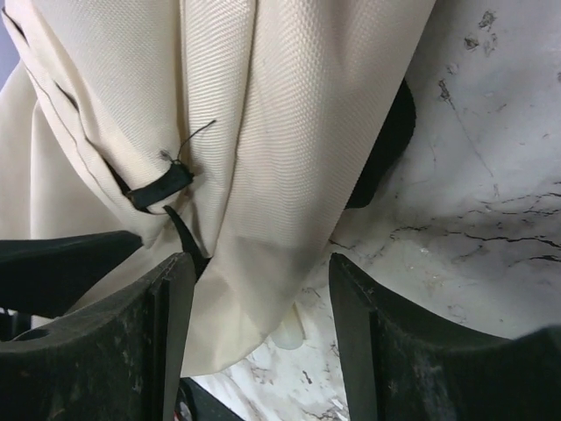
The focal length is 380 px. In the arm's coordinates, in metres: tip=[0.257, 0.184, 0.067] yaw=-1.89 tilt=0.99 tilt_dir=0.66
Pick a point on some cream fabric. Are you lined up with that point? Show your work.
Cream fabric: at (283, 67)
Going straight down, the gripper lands at: (269, 257)
Error right in the image ≈ 0.028 m
Error up in the image ≈ 0.071 m
Image right, in the arm's axes = (cos(yaw), sin(yaw)) = (cos(-1.89), sin(-1.89)) = (-0.314, -0.949)
Image up, in the arm's axes = (-sin(yaw), cos(yaw)) = (0.949, -0.314)
Move = error right × image right + error up × image up = 0.028 × (-0.314, -0.949) + 0.071 × (0.949, -0.314) = (0.059, -0.049) m
Target = tip + move = (0.257, 0.184) + (0.059, -0.049) = (0.316, 0.135) m
Distance to move = √(0.059² + (-0.049)²) = 0.077 m
Lined up (within 0.02 m)? 0.077 ≥ 0.02, so no
